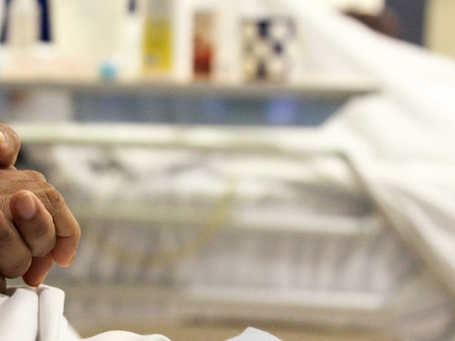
(1) How wide should I open the fingers to get around the checkered container at x=268, y=48, in metres?
Solution: ~0.08 m
(2) How much distance separates the camera from the checkered container at x=268, y=48, in metres?
Solution: ~1.73 m
